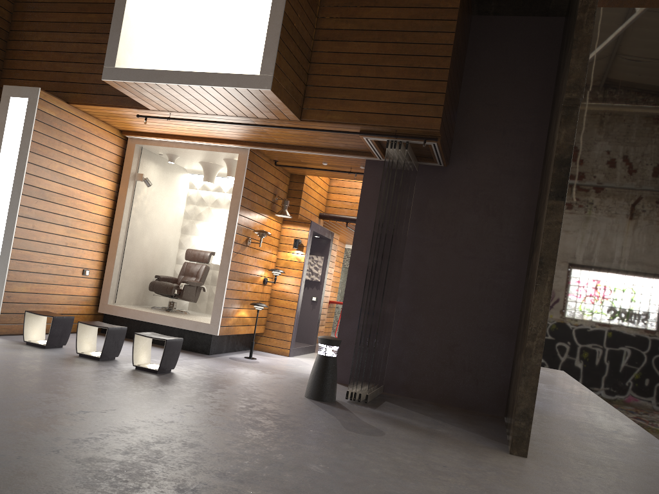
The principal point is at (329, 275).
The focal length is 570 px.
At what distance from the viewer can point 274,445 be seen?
13.7ft

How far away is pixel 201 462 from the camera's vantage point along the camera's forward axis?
3.56 metres

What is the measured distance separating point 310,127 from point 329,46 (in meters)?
0.92

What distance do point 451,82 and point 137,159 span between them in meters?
4.88

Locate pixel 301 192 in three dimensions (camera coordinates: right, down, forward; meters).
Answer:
(-0.47, -1.42, 9.67)

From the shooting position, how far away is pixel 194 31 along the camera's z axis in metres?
7.50

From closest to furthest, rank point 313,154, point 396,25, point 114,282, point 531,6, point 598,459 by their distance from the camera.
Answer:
point 598,459 → point 396,25 → point 531,6 → point 313,154 → point 114,282

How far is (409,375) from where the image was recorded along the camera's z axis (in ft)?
24.2

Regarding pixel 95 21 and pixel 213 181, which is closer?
pixel 95 21

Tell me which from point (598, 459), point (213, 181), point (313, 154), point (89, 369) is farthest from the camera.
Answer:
point (213, 181)

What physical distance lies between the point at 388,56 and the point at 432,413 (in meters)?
4.04

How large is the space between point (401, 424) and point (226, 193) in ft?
19.0

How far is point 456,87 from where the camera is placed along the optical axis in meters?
6.98

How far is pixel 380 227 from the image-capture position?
21.2 ft

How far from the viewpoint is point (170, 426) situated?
425 cm

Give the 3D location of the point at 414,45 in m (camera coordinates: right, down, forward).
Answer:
(0.93, -2.52, 6.24)

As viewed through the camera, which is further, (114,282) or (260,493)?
(114,282)

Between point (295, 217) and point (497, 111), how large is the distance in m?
3.76

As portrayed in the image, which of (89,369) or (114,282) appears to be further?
(114,282)

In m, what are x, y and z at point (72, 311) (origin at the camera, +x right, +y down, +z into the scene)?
(-3.65, 0.51, 8.10)

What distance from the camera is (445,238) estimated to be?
738 centimetres

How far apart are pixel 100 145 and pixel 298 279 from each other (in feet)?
12.0

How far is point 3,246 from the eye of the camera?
6.95 metres
